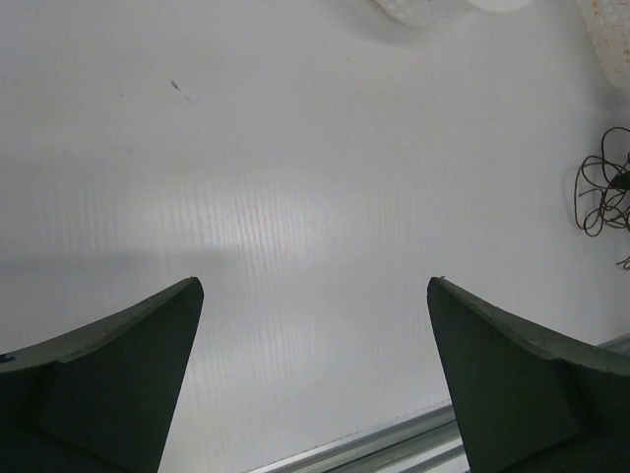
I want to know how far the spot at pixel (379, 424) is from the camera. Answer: Depth: 33.4 centimeters.
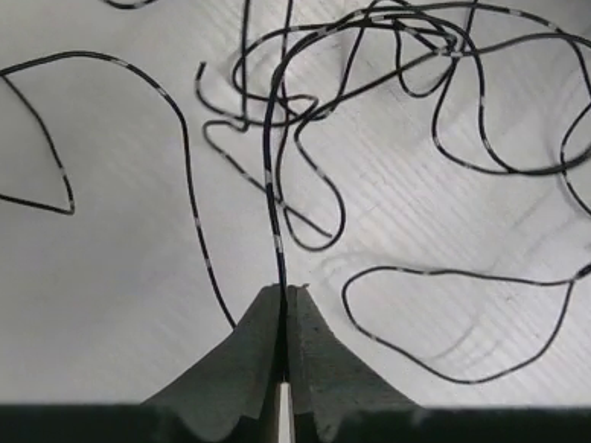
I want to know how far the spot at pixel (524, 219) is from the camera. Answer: Depth: 23.4 centimeters.
